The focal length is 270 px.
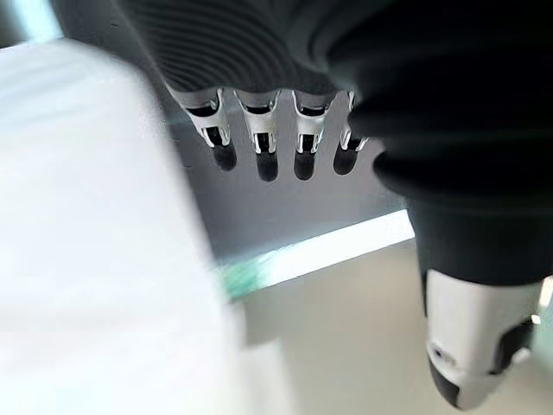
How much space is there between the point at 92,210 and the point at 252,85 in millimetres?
238

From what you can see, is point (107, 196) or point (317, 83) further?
point (107, 196)

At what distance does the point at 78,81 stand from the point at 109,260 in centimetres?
15.9

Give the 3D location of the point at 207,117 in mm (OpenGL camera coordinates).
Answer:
(-36, 51, -129)

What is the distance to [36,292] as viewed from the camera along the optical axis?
233 mm

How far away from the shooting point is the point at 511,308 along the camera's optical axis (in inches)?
2.40

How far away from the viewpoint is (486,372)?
72 millimetres

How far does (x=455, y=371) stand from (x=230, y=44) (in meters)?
0.10

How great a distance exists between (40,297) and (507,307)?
1.042 ft

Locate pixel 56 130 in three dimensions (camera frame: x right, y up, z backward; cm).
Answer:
(-18.8, 7.7, -22.5)

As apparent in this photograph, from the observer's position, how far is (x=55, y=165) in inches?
8.97

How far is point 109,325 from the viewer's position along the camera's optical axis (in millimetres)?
269

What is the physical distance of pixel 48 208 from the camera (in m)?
0.23

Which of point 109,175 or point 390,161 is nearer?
point 390,161

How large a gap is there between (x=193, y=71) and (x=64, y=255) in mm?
246

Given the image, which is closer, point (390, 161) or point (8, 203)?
point (390, 161)

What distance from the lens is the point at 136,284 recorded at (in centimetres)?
27.9

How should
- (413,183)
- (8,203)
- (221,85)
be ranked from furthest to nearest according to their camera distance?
1. (8,203)
2. (221,85)
3. (413,183)

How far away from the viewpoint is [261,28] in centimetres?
6.0

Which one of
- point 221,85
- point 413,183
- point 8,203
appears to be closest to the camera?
point 413,183

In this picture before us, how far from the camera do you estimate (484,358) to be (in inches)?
2.75

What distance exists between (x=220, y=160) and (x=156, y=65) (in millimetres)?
98

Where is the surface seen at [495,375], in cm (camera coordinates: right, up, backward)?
(5.7, -4.1, -7.2)
